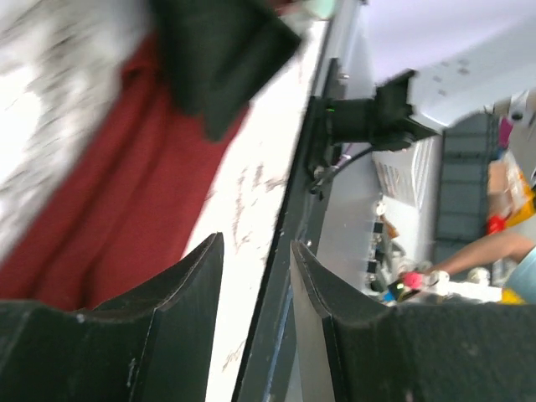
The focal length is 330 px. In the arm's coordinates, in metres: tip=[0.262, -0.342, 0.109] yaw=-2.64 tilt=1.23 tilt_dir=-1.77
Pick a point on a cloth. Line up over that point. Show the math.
Cloth: pixel (115, 225)
Where the gripper would land: (140, 234)
Offset right in the picture ≈ -0.016 m
Offset up in the picture ≈ 0.006 m
Picture right, in the arm's axes = (cos(yaw), sin(yaw)) = (cos(-2.64), sin(-2.64)) = (-0.877, -0.481)
Picture up, in the arm's axes = (-sin(yaw), cos(yaw)) = (0.481, -0.877)
Move = offset right × picture right + offset up × picture up = -0.016 × (-0.877, -0.481) + 0.006 × (0.481, -0.877) = (0.017, 0.002) m
New position = tip + move = (0.262, -0.342) + (0.017, 0.002) = (0.279, -0.340) m
Distance to move = √(0.017² + 0.002²) = 0.017 m
Lined up before moving (within 0.02 m)? 0.017 < 0.02, so yes
